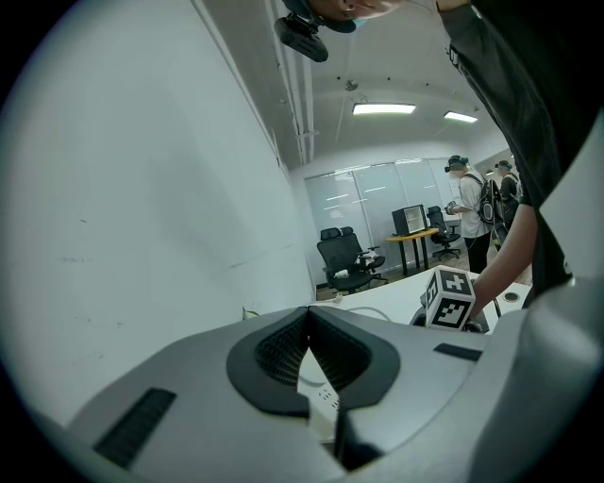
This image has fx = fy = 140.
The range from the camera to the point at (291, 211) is 6 feet.
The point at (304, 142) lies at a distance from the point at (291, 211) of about 4 feet.
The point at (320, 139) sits 9 feet from the camera.
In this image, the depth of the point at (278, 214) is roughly 4 feet.
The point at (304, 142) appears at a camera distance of 7 feet.
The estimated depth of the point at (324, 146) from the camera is 9 feet.
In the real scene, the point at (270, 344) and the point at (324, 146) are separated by 11 feet, point to point.
